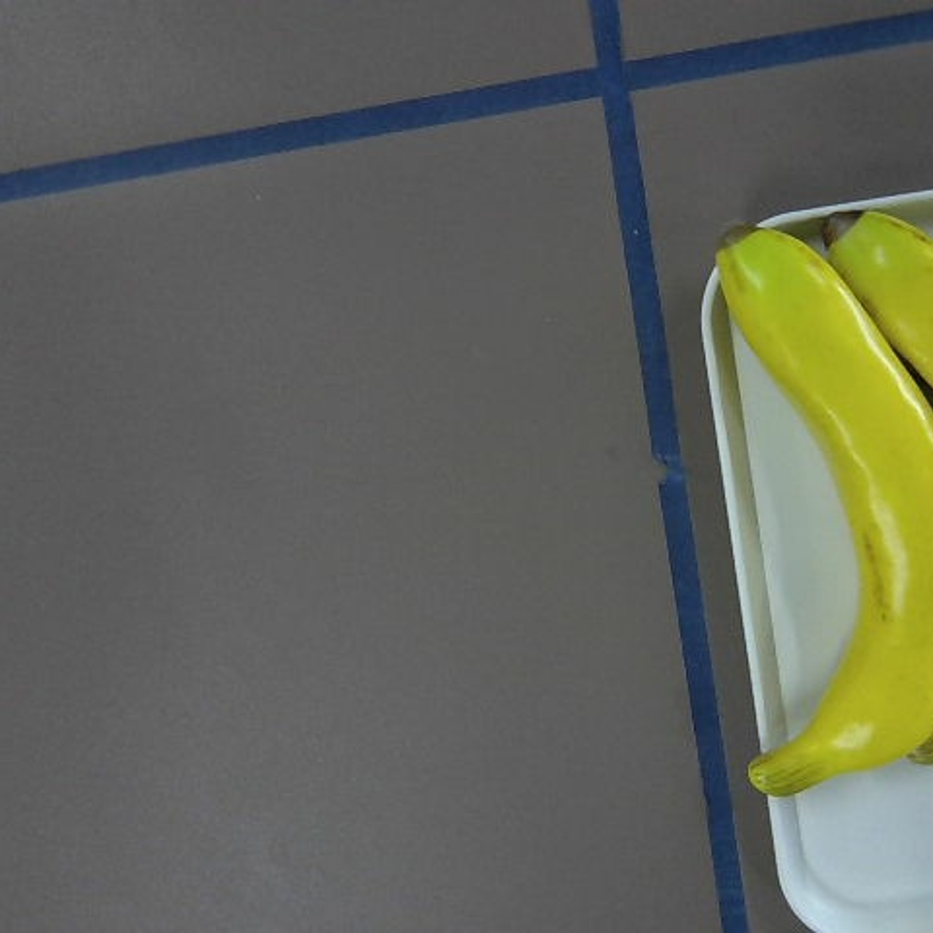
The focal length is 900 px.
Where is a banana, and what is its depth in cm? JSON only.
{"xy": [904, 669], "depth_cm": 29.8}
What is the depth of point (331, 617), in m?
0.34
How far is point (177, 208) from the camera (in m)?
0.32
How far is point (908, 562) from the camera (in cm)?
29.1
